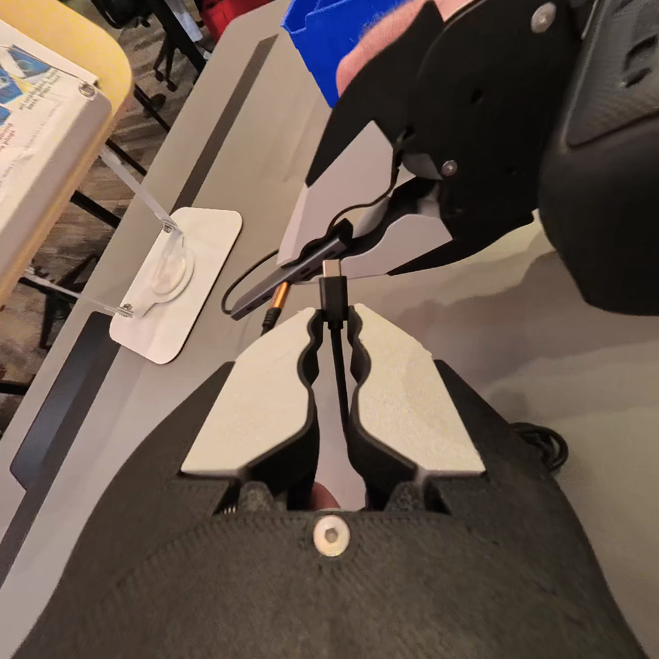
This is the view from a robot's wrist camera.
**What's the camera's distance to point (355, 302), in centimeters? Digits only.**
28.6

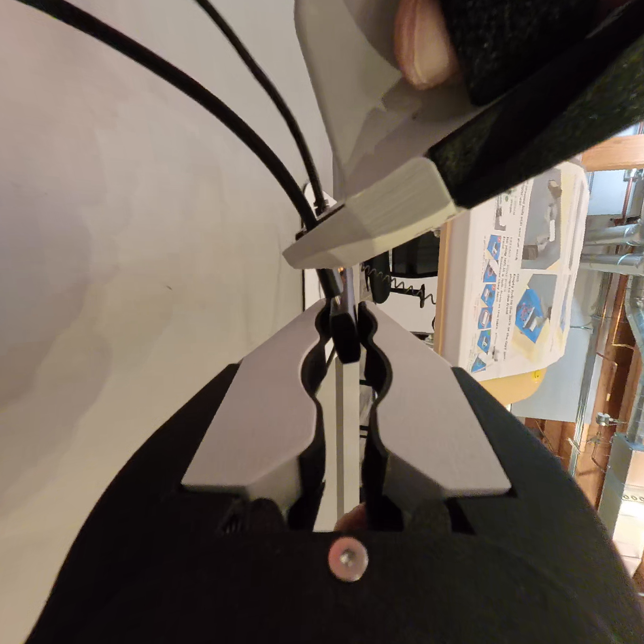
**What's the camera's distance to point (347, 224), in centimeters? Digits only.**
8.6

